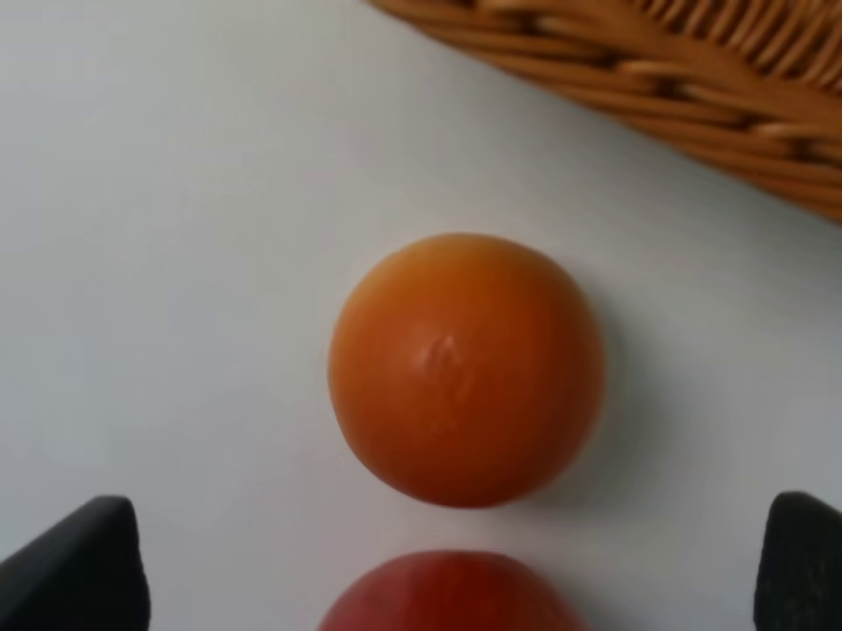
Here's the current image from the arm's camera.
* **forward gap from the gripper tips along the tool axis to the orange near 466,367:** 5.5 centimetres
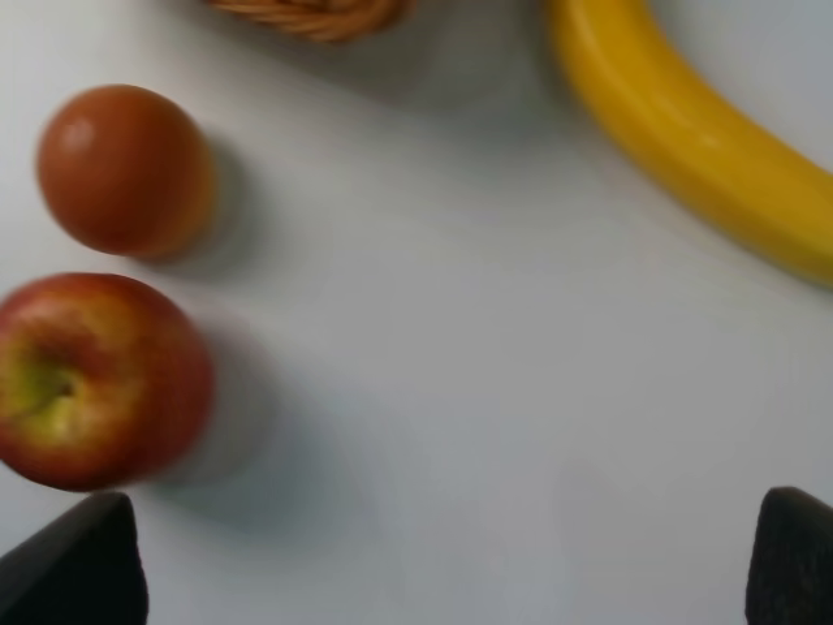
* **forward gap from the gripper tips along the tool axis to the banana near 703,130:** 19.3 centimetres
